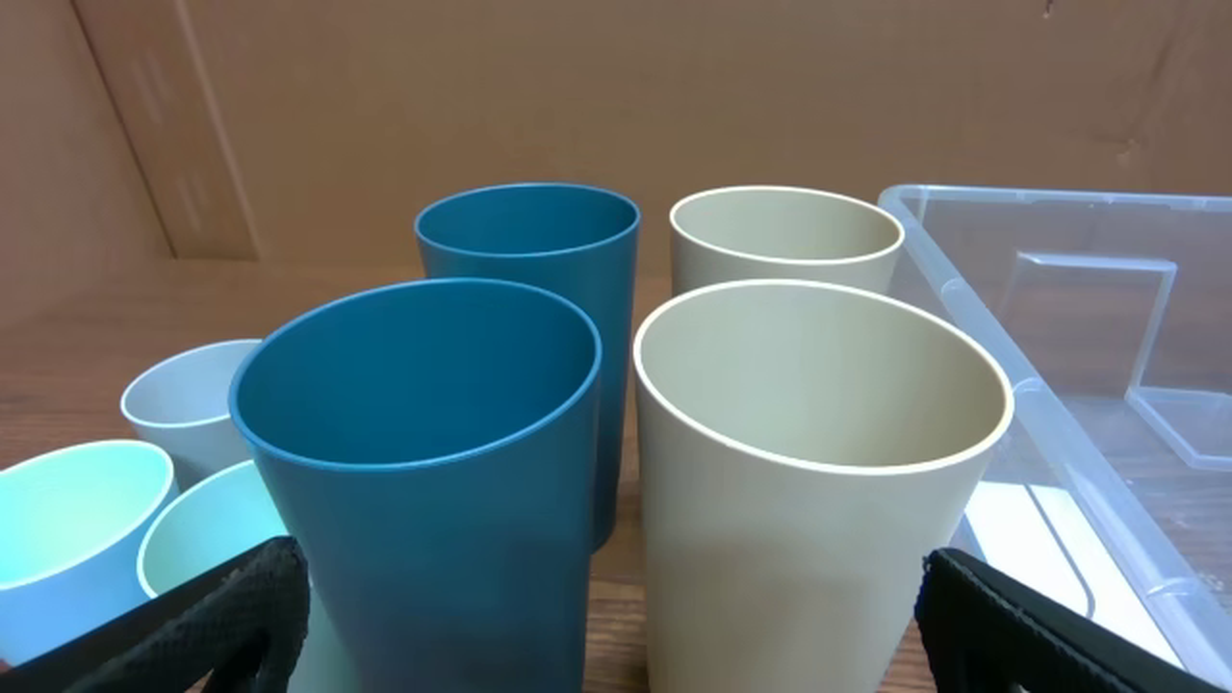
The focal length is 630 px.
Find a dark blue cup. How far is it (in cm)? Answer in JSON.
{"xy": [416, 395], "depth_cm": 20.6}
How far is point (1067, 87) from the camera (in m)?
0.507
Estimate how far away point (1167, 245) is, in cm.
40.1
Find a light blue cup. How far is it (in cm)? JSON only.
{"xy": [83, 493], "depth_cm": 25.9}
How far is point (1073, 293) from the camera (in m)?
0.392
